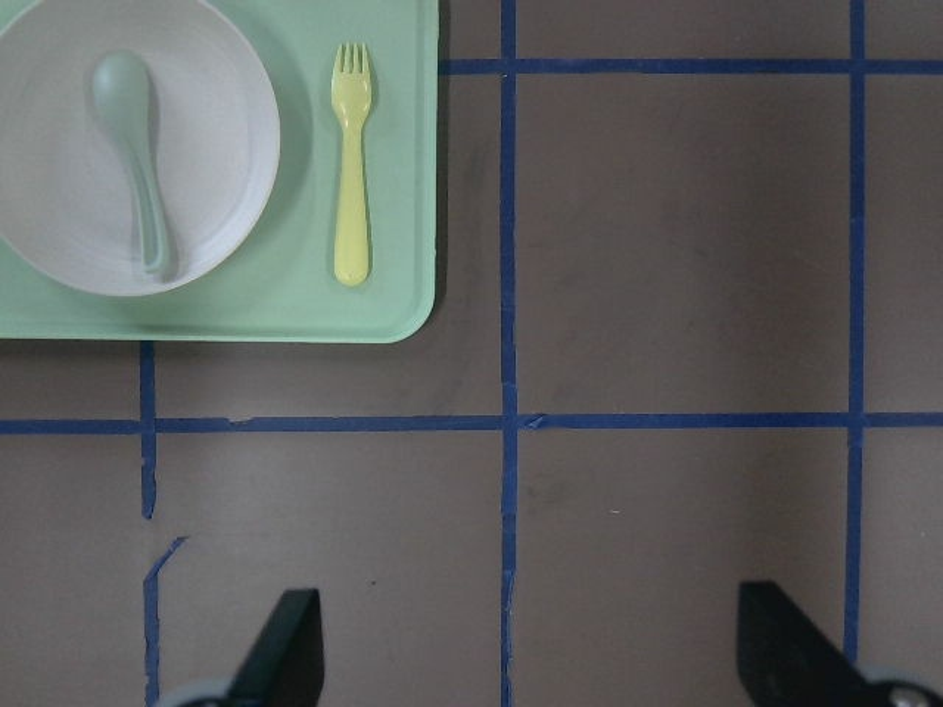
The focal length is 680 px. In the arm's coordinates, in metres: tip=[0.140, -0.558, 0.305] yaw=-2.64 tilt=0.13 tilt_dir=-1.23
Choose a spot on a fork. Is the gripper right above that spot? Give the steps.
Fork: pixel (351, 92)
Spot straight below the gripper: (487, 452)
Error right in the picture ≈ -0.083 m
Error up in the picture ≈ 0.241 m
Picture right, in the arm's axes = (cos(yaw), sin(yaw)) = (cos(-2.64), sin(-2.64)) = (-0.877, -0.481)
Picture up, in the arm's axes = (-sin(yaw), cos(yaw)) = (0.481, -0.877)
Move = error right · picture right + error up · picture up = -0.083 · (-0.877, -0.481) + 0.241 · (0.481, -0.877) = (0.189, -0.171) m
Goal = tip + move = (0.140, -0.558) + (0.189, -0.171) = (0.329, -0.729) m
Distance to move = √(0.189² + (-0.171)²) = 0.255 m
Lined up (within 0.02 m)? 0.255 ≥ 0.02, so no
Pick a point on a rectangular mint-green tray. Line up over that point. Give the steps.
Rectangular mint-green tray: pixel (276, 290)
Spot straight below the gripper: (487, 452)
Error right in the picture ≈ -0.138 m
Error up in the picture ≈ 0.114 m
Picture right, in the arm's axes = (cos(yaw), sin(yaw)) = (cos(-2.64), sin(-2.64)) = (-0.877, -0.481)
Picture up, in the arm's axes = (-sin(yaw), cos(yaw)) = (0.481, -0.877)
Move = error right · picture right + error up · picture up = -0.138 · (-0.877, -0.481) + 0.114 · (0.481, -0.877) = (0.176, -0.034) m
Goal = tip + move = (0.140, -0.558) + (0.176, -0.034) = (0.316, -0.592) m
Distance to move = √(0.176² + (-0.034)²) = 0.179 m
Lined up to begin with (within 0.02 m)? 0.179 ≥ 0.02, so no
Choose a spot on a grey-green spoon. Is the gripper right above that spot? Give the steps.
Grey-green spoon: pixel (120, 80)
Spot straight below the gripper: (487, 452)
Error right in the picture ≈ -0.232 m
Error up in the picture ≈ 0.250 m
Picture right, in the arm's axes = (cos(yaw), sin(yaw)) = (cos(-2.64), sin(-2.64)) = (-0.877, -0.481)
Picture up, in the arm's axes = (-sin(yaw), cos(yaw)) = (0.481, -0.877)
Move = error right · picture right + error up · picture up = -0.232 · (-0.877, -0.481) + 0.250 · (0.481, -0.877) = (0.324, -0.108) m
Goal = tip + move = (0.140, -0.558) + (0.324, -0.108) = (0.464, -0.666) m
Distance to move = √(0.324² + (-0.108)²) = 0.342 m
Lined up (within 0.02 m)? 0.342 ≥ 0.02, so no
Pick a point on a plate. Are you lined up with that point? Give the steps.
Plate: pixel (67, 217)
Spot straight below the gripper: (487, 452)
Error right in the picture ≈ -0.274 m
Error up in the picture ≈ 0.165 m
Picture right, in the arm's axes = (cos(yaw), sin(yaw)) = (cos(-2.64), sin(-2.64)) = (-0.877, -0.481)
Picture up, in the arm's axes = (-sin(yaw), cos(yaw)) = (0.481, -0.877)
Move = error right · picture right + error up · picture up = -0.274 · (-0.877, -0.481) + 0.165 · (0.481, -0.877) = (0.320, -0.013) m
Goal = tip + move = (0.140, -0.558) + (0.320, -0.013) = (0.460, -0.571) m
Distance to move = √(0.320² + (-0.013)²) = 0.320 m
Lined up (within 0.02 m)? 0.320 ≥ 0.02, so no
